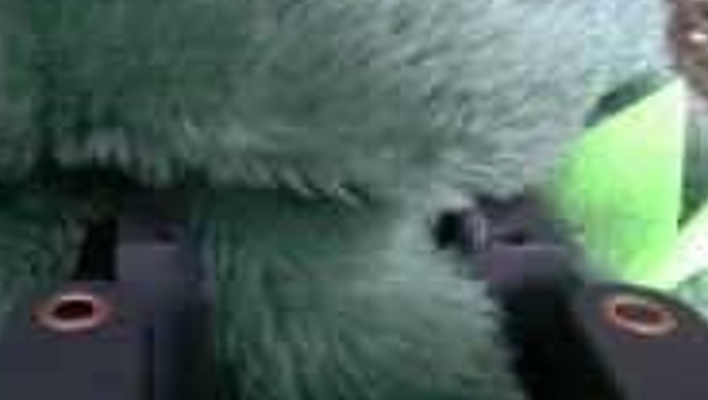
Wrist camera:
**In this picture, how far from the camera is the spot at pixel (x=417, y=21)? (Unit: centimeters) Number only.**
7.3

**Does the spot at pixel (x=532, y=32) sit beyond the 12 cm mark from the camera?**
No

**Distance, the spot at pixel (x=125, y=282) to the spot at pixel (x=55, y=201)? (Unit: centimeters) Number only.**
1.6

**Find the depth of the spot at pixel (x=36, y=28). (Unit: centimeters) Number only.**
7.4

